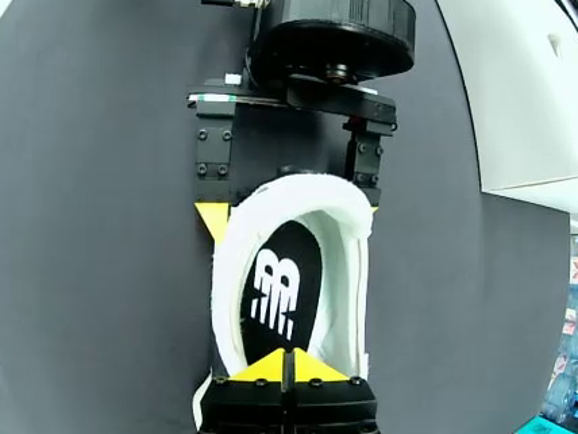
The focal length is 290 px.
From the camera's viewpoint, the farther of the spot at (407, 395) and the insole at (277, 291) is the spot at (407, 395).
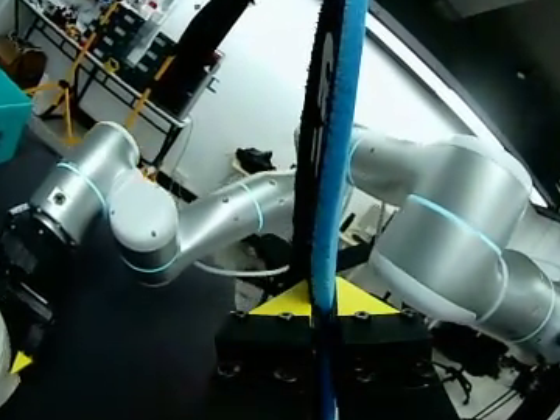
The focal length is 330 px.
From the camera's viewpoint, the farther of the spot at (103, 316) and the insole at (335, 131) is the spot at (103, 316).
